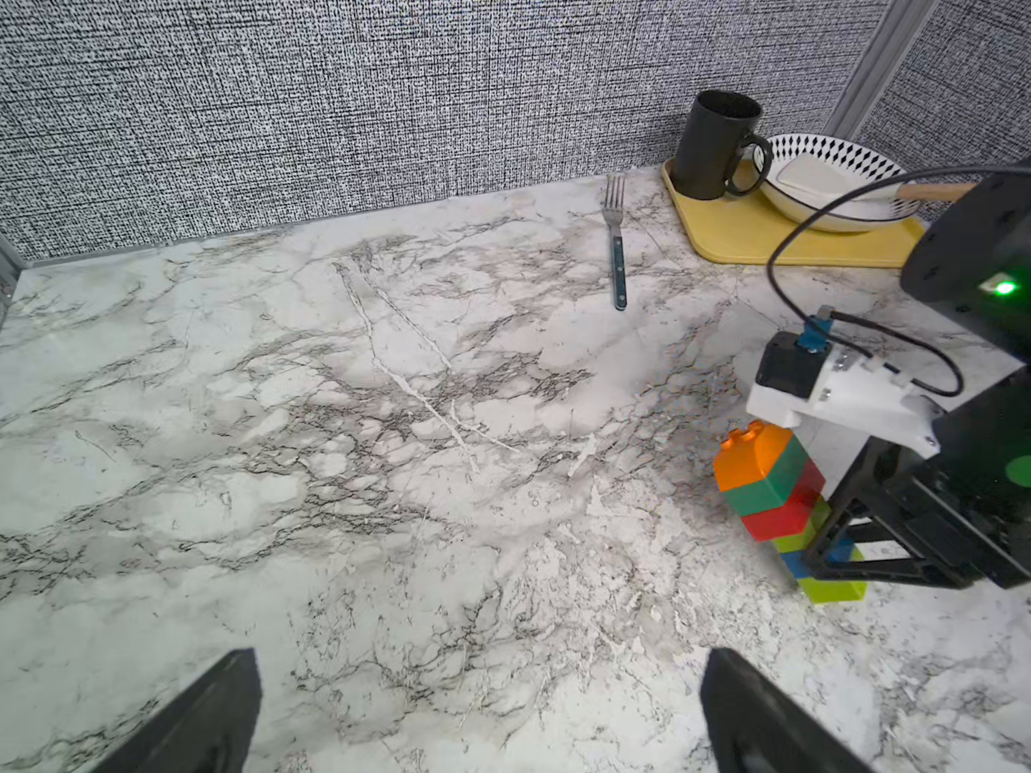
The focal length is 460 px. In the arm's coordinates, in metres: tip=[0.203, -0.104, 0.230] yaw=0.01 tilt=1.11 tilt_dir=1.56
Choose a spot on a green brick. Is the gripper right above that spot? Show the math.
Green brick: at (755, 497)
Going straight down, the gripper lands at: (454, 737)
Gap right in the picture ≈ 0.182 m
Gap up in the picture ≈ 0.113 m
Picture right, in the arm's axes = (cos(yaw), sin(yaw)) = (cos(0.01), sin(0.01)) = (1.000, 0.010)
Picture up, in the arm's axes = (-sin(yaw), cos(yaw)) = (-0.010, 1.000)
Move = gap right * picture right + gap up * picture up = 0.182 * (1.000, 0.010) + 0.113 * (-0.010, 1.000) = (0.181, 0.115) m
Goal = tip + move = (0.203, -0.104) + (0.181, 0.115) = (0.384, 0.011) m
Distance to move = sqrt(0.181^2 + 0.115^2) = 0.214 m
Lined up (within 0.02 m)? 0.214 >= 0.02, so no
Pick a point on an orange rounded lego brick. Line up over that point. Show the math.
Orange rounded lego brick: at (755, 446)
Going straight down, the gripper lands at: (454, 737)
Gap right in the picture ≈ 0.180 m
Gap up in the picture ≈ 0.135 m
Picture right, in the arm's axes = (cos(yaw), sin(yaw)) = (cos(0.01), sin(0.01)) = (1.000, 0.010)
Picture up, in the arm's axes = (-sin(yaw), cos(yaw)) = (-0.010, 1.000)
Move = gap right * picture right + gap up * picture up = 0.180 * (1.000, 0.010) + 0.135 * (-0.010, 1.000) = (0.179, 0.137) m
Goal = tip + move = (0.203, -0.104) + (0.179, 0.137) = (0.382, 0.033) m
Distance to move = sqrt(0.179^2 + 0.137^2) = 0.225 m
Lined up before the move (within 0.02 m)? 0.225 >= 0.02, so no
